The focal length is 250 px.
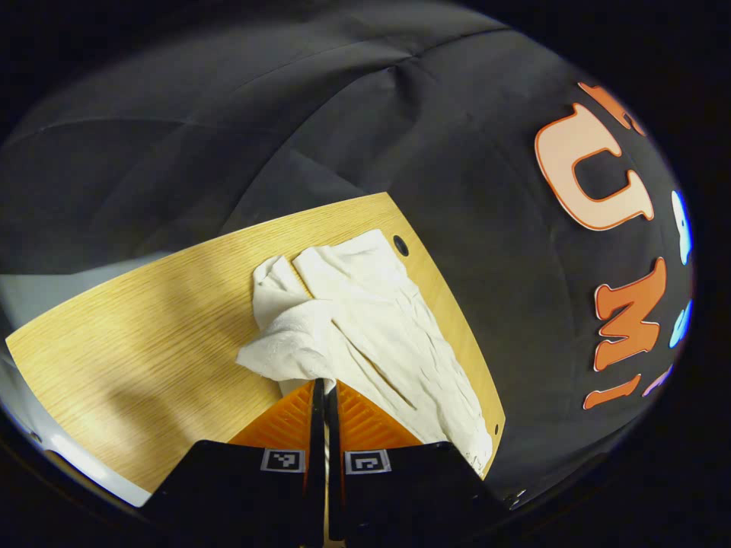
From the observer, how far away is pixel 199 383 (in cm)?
14.1

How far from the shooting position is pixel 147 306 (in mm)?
132

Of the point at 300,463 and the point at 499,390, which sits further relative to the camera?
the point at 499,390

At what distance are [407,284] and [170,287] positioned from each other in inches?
15.58

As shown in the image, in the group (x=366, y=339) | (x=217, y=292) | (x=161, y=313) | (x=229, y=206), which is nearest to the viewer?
(x=161, y=313)

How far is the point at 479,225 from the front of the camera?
58.6 cm

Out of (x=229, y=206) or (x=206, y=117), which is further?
(x=229, y=206)

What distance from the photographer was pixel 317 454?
0.061m

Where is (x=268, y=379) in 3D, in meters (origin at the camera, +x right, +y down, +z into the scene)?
(-0.085, 0.110, 0.190)

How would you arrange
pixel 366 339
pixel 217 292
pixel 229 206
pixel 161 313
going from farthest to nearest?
1. pixel 229 206
2. pixel 366 339
3. pixel 217 292
4. pixel 161 313

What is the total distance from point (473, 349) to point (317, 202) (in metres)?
0.677

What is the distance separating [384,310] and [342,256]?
116 mm

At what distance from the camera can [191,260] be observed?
0.594 feet

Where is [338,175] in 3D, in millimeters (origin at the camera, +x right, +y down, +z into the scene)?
(-62, -290, 580)

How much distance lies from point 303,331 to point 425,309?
34.2cm

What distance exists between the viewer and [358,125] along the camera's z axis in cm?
47.3

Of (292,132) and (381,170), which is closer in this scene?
(292,132)

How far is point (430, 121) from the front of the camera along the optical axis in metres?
0.466

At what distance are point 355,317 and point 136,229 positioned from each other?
61.8 centimetres

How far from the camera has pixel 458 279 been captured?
2.293ft

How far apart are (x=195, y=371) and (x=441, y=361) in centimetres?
43.1

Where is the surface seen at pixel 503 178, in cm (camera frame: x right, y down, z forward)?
(34.8, -26.0, 48.5)

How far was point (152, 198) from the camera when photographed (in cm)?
37.7
